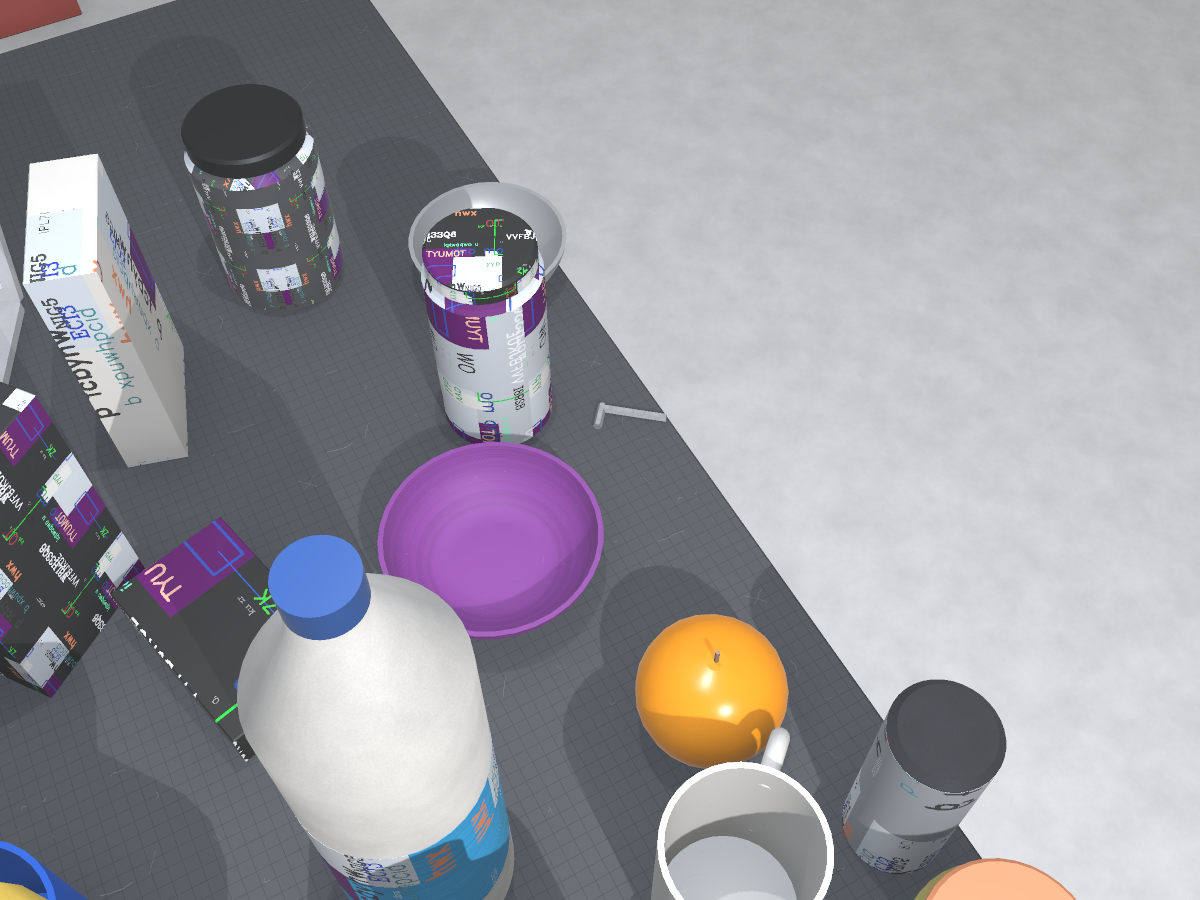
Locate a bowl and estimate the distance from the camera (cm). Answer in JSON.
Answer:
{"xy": [495, 535], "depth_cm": 75.4}

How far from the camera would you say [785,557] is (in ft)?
5.25

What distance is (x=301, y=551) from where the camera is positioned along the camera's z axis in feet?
1.29

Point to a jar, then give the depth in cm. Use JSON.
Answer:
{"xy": [488, 324], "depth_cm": 68.9}

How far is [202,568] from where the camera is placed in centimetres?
71.2

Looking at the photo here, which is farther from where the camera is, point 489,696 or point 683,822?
point 489,696

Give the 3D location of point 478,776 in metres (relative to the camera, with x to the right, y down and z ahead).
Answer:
(-0.049, 0.132, 0.494)

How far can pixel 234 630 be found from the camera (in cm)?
68.9

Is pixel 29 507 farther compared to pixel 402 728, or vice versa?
pixel 29 507

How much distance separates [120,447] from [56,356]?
0.12 m

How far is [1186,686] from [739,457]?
62.3cm

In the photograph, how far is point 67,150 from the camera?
959mm

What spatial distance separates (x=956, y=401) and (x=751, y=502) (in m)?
0.35

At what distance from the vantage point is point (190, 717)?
692 millimetres

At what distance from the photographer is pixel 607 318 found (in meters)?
1.83

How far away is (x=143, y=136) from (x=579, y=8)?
144.7cm

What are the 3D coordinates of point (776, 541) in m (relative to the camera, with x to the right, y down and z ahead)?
(0.232, 0.120, 1.613)

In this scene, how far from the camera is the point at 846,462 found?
66.28 inches

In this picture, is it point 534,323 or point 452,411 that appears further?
point 452,411
